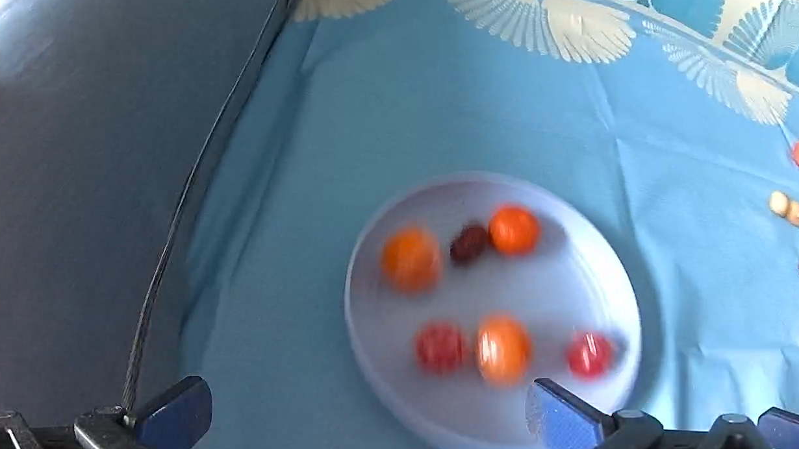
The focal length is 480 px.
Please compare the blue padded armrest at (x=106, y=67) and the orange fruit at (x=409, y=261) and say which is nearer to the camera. The blue padded armrest
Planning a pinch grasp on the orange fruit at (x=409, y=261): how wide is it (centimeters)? 4cm
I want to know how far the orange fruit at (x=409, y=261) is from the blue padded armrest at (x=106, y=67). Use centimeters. 21cm
